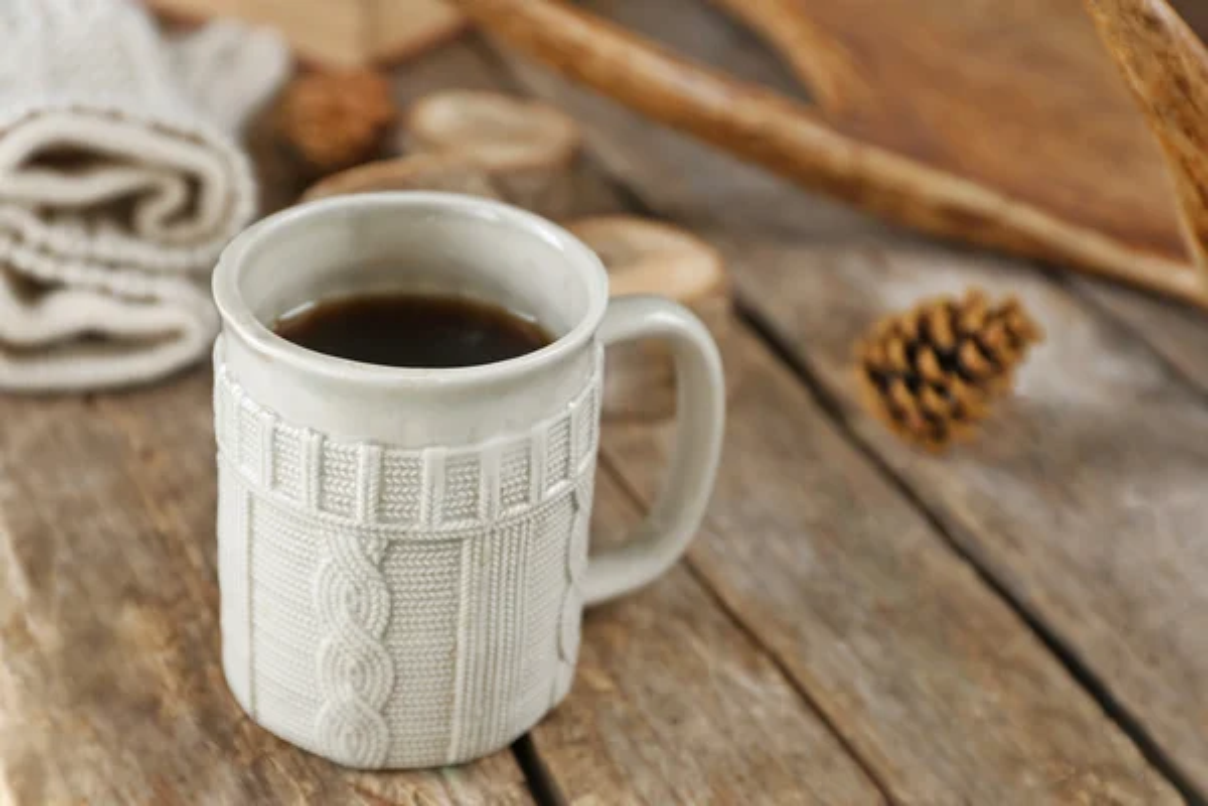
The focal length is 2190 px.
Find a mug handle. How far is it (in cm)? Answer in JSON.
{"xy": [685, 454], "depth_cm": 51.7}
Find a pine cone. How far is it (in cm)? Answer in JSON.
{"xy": [943, 365], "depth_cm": 62.1}
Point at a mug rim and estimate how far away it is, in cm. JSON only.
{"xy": [405, 373], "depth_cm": 44.0}
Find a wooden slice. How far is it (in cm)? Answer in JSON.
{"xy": [661, 277], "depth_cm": 62.0}
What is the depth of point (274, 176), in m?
0.709
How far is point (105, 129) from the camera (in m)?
0.587
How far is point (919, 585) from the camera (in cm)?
56.3
